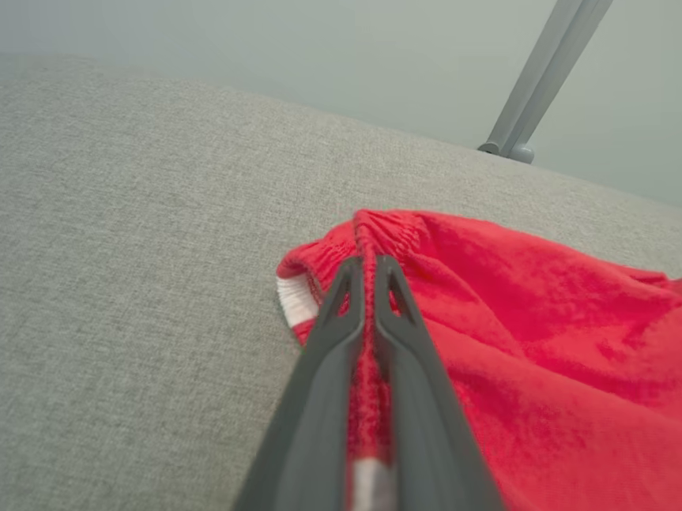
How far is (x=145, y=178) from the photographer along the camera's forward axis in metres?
0.186

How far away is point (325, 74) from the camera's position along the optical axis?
1.704ft

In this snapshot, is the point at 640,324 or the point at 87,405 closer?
the point at 87,405

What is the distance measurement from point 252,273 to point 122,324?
0.160 feet

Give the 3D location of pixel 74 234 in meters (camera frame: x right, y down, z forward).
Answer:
(-0.106, -0.009, 0.157)

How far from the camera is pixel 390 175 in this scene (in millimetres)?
226

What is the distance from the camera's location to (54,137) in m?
0.194

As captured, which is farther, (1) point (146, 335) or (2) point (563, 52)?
(2) point (563, 52)

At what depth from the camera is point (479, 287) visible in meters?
0.157

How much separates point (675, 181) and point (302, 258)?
2.314ft

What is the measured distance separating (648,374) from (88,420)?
0.191 m

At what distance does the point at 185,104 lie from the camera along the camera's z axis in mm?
236

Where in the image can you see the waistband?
(369, 243)

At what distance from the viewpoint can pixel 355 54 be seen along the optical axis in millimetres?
496

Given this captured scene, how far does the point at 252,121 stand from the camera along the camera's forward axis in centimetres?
23.8

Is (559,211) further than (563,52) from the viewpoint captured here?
No

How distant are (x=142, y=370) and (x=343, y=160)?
15.2 cm

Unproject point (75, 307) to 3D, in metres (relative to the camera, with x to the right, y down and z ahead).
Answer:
(-0.092, 0.018, 0.137)
